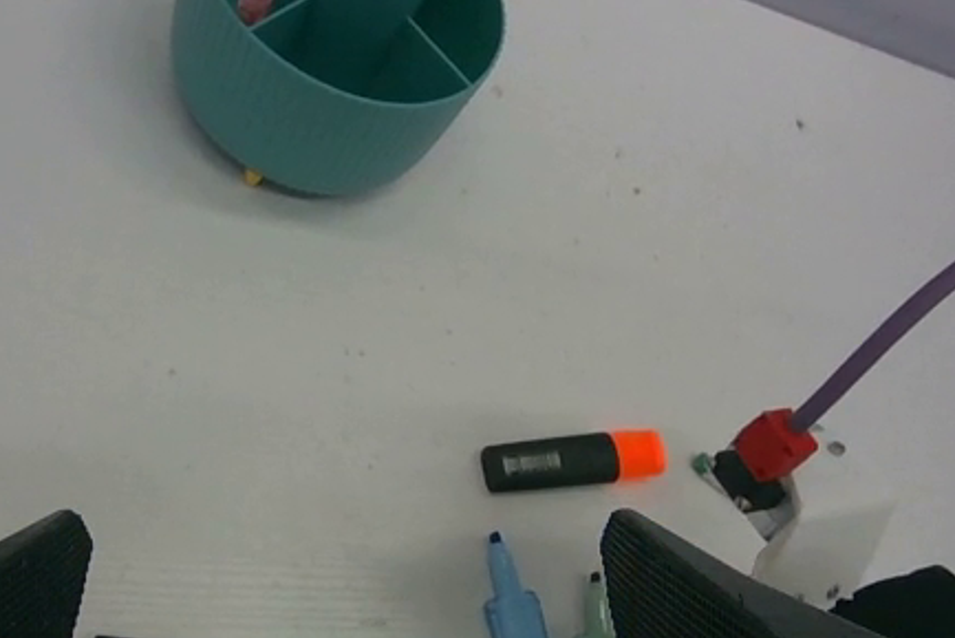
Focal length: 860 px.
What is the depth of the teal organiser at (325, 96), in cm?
38.7
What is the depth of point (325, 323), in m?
0.428
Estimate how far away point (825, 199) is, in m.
0.618
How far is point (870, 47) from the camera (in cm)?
71.0
